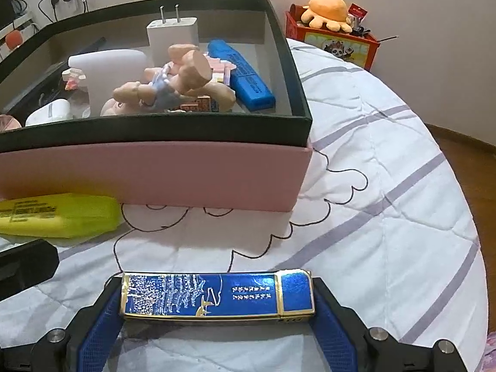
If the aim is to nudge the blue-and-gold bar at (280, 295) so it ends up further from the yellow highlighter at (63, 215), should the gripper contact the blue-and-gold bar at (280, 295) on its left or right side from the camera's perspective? Left
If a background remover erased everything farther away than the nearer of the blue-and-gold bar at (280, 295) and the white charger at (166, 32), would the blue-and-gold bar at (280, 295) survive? Yes
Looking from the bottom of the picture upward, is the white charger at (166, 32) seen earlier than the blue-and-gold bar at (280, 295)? No
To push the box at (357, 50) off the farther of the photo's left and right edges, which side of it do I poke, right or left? Right
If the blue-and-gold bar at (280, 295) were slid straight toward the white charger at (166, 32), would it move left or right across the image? Left
